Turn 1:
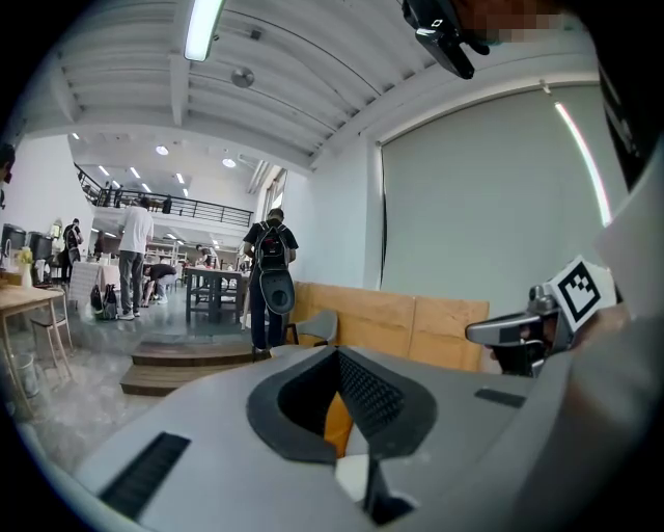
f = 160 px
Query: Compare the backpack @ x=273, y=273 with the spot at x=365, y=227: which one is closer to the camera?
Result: the spot at x=365, y=227
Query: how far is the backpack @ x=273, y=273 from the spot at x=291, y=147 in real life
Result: roughly 186 centimeters
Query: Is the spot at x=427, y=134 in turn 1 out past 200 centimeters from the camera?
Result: No.
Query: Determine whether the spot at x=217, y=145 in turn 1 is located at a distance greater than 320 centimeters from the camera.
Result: No.
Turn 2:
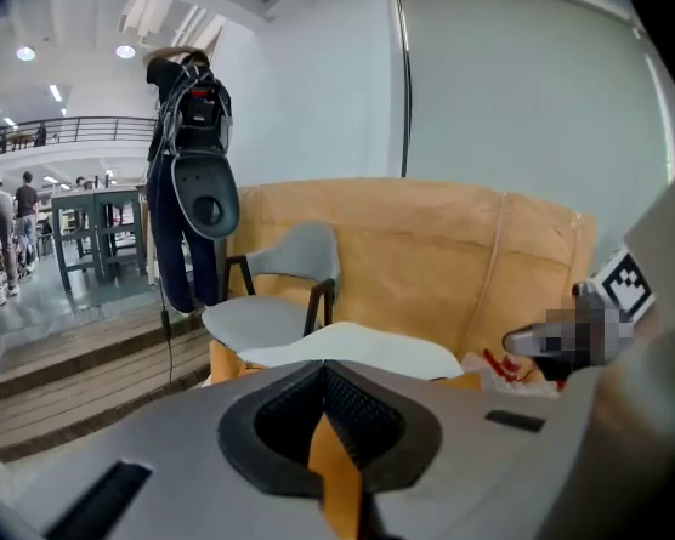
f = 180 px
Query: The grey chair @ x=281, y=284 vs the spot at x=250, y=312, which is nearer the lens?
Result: Looks like the spot at x=250, y=312.
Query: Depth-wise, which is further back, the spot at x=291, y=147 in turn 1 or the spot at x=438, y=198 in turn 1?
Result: The spot at x=291, y=147 in turn 1 lies farther out.
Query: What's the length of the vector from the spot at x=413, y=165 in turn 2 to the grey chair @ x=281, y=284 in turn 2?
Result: That's roughly 99 centimeters.
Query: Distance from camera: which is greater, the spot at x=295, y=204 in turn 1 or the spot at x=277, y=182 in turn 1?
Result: The spot at x=277, y=182 in turn 1 sits farther back.
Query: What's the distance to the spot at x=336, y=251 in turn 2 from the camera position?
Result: Estimated at 73 centimeters.
